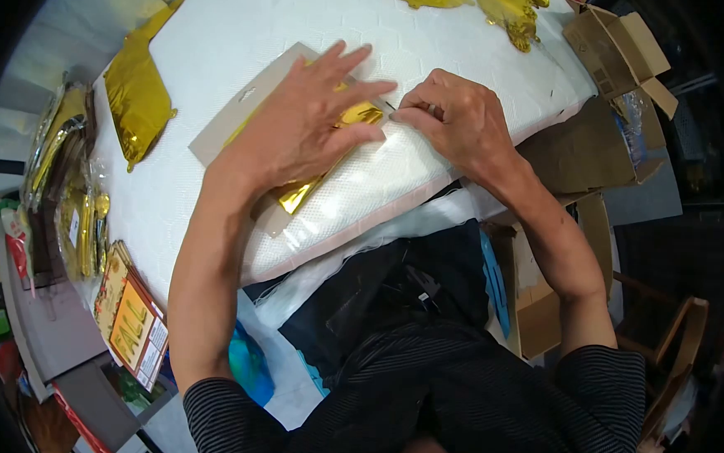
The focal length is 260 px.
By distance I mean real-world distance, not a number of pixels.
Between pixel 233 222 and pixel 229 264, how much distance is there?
4.4 centimetres

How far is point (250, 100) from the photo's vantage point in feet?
0.851

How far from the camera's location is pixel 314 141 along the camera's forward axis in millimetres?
200

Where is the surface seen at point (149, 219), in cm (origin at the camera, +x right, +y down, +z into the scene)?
(-29.1, -1.4, 25.9)

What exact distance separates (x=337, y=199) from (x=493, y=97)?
18.8 cm

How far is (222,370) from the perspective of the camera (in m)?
0.228

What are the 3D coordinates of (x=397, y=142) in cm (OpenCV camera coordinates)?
(3.8, -9.1, 26.3)

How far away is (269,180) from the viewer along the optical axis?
0.653 feet

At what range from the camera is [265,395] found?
2.662 feet

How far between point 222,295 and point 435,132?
25.6 centimetres

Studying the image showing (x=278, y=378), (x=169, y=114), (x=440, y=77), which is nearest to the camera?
(x=440, y=77)

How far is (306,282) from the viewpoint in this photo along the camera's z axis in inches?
18.08

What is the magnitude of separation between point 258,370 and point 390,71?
1046mm

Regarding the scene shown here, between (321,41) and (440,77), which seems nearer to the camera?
(440,77)

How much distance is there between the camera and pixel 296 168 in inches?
8.00

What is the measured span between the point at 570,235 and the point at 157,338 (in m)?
0.547

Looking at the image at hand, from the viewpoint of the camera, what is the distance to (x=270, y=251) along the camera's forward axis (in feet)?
0.863

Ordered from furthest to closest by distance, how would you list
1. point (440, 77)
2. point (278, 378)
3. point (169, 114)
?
point (278, 378) > point (169, 114) > point (440, 77)

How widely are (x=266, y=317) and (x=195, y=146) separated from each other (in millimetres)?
351

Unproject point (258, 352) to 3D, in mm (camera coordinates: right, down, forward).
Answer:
(-413, 498, 866)

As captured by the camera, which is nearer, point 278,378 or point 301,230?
point 301,230

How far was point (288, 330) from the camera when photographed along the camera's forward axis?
46.9cm
